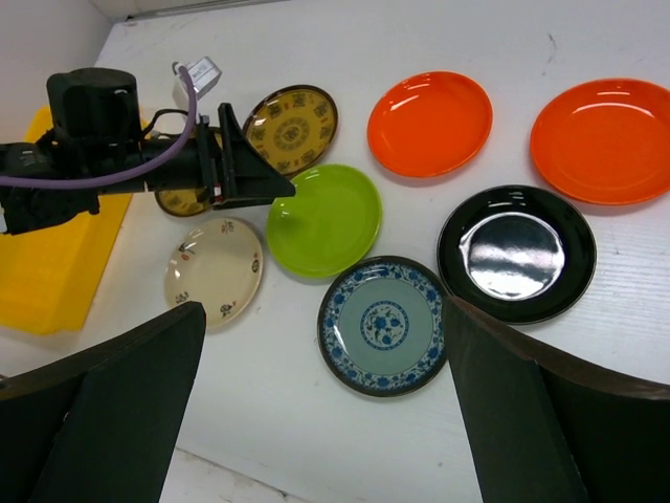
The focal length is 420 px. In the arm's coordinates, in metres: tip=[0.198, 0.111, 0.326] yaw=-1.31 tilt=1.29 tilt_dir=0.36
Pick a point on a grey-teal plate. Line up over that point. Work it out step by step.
Grey-teal plate: at (380, 313)
Spot straight below the gripper: (435, 385)
Gap right in the picture ≈ -0.053 m
Gap up in the picture ≈ 0.078 m
Picture right, in the arm's axes = (cos(yaw), sin(yaw)) = (cos(-1.31), sin(-1.31)) = (0.258, -0.966)
Picture up, in the arm's axes = (-sin(yaw), cos(yaw)) = (0.966, 0.258)
Move = gap right × picture right + gap up × picture up = -0.053 × (0.258, -0.966) + 0.078 × (0.966, 0.258) = (0.062, 0.071) m
New position = tip + move = (0.198, 0.111) + (0.062, 0.071) = (0.260, 0.182) m
Distance to move = √(0.062² + 0.071²) = 0.094 m
Lined up before the move (within 0.02 m)? 0.094 ≥ 0.02, so no
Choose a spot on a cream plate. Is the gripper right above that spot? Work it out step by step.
Cream plate: at (215, 267)
Spot straight below the gripper: (435, 385)
Gap right in the picture ≈ -0.274 m
Gap up in the picture ≈ 0.162 m
Picture right, in the arm's axes = (cos(yaw), sin(yaw)) = (cos(-1.31), sin(-1.31)) = (0.258, -0.966)
Picture up, in the arm's axes = (-sin(yaw), cos(yaw)) = (0.966, 0.258)
Move = gap right × picture right + gap up × picture up = -0.274 × (0.258, -0.966) + 0.162 × (0.966, 0.258) = (0.086, 0.306) m
New position = tip + move = (0.198, 0.111) + (0.086, 0.306) = (0.284, 0.417) m
Distance to move = √(0.086² + 0.306²) = 0.318 m
Lined up (within 0.02 m)? 0.318 ≥ 0.02, so no
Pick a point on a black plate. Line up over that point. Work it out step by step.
Black plate: at (517, 246)
Spot straight below the gripper: (435, 385)
Gap right in the picture ≈ 0.099 m
Gap up in the picture ≈ 0.135 m
Picture right, in the arm's axes = (cos(yaw), sin(yaw)) = (cos(-1.31), sin(-1.31)) = (0.258, -0.966)
Picture up, in the arm's axes = (-sin(yaw), cos(yaw)) = (0.966, 0.258)
Move = gap right × picture right + gap up × picture up = 0.099 × (0.258, -0.966) + 0.135 × (0.966, 0.258) = (0.156, -0.061) m
New position = tip + move = (0.198, 0.111) + (0.156, -0.061) = (0.354, 0.050) m
Distance to move = √(0.156² + (-0.061)²) = 0.168 m
Lined up before the move (within 0.02 m)? 0.168 ≥ 0.02, so no
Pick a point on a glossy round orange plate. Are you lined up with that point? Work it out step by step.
Glossy round orange plate: at (601, 136)
Spot straight below the gripper: (435, 385)
Gap right in the picture ≈ 0.203 m
Gap up in the picture ≈ 0.245 m
Picture right, in the arm's axes = (cos(yaw), sin(yaw)) = (cos(-1.31), sin(-1.31)) = (0.258, -0.966)
Picture up, in the arm's axes = (-sin(yaw), cos(yaw)) = (0.966, 0.258)
Move = gap right × picture right + gap up × picture up = 0.203 × (0.258, -0.966) + 0.245 × (0.966, 0.258) = (0.289, -0.133) m
New position = tip + move = (0.198, 0.111) + (0.289, -0.133) = (0.487, -0.022) m
Distance to move = √(0.289² + (-0.133)²) = 0.318 m
Lined up (within 0.02 m)? 0.318 ≥ 0.02, so no
